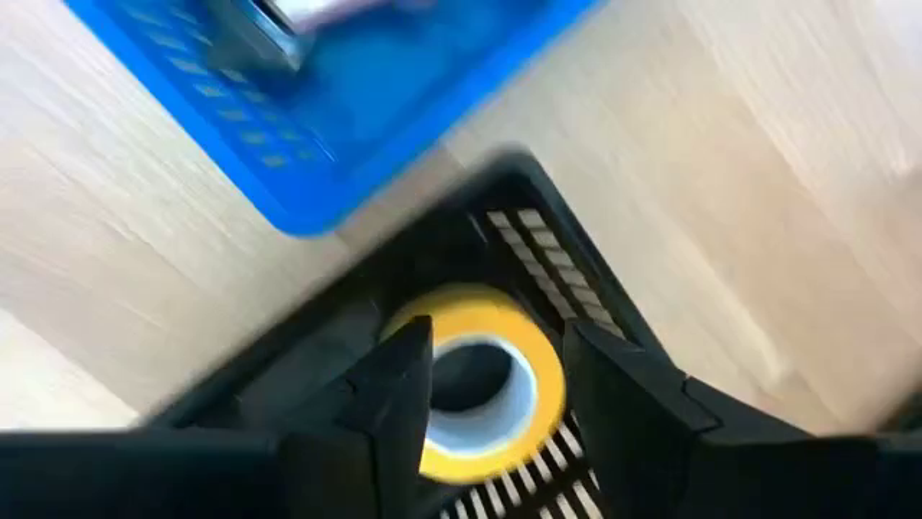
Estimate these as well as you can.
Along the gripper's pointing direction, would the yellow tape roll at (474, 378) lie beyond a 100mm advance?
no
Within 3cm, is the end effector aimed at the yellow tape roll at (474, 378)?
no
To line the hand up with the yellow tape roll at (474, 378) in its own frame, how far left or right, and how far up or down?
left 4mm and down 44mm
